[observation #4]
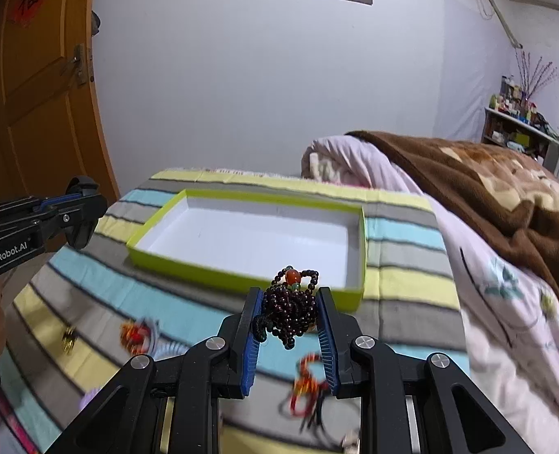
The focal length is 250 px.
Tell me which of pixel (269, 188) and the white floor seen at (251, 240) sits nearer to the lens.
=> I'd say the white floor seen at (251, 240).
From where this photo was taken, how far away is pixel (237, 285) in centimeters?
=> Approximately 24.5 cm.
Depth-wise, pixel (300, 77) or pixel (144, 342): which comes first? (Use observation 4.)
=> That would be pixel (144, 342).
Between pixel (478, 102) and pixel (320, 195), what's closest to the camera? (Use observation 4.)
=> Pixel (320, 195) sits closer.
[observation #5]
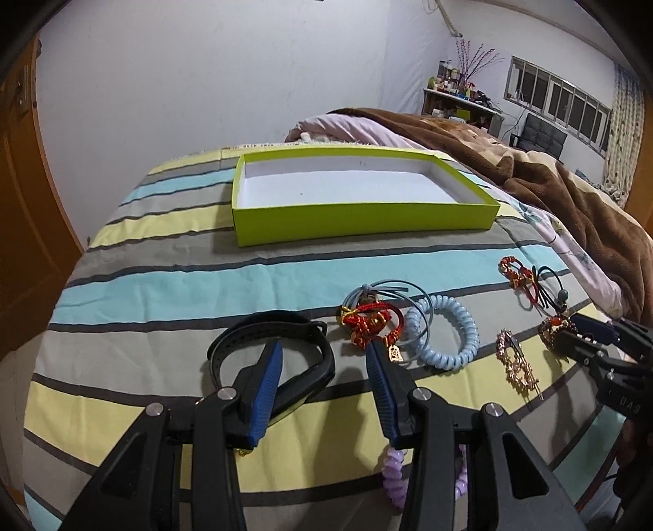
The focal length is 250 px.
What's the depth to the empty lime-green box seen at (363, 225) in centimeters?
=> It's 20.4 cm away.
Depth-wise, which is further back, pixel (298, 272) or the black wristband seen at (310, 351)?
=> pixel (298, 272)
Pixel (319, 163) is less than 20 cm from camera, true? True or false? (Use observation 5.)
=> false
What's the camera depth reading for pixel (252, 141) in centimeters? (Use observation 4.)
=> I'd estimate 132.5 cm.
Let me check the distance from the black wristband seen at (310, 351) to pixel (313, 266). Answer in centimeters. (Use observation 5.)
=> 6.8 cm or so.
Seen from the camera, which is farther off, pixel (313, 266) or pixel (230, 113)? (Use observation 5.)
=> Pixel (230, 113) is more distant.
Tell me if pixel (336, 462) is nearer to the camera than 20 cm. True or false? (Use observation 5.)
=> true
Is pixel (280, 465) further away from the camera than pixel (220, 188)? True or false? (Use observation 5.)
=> false
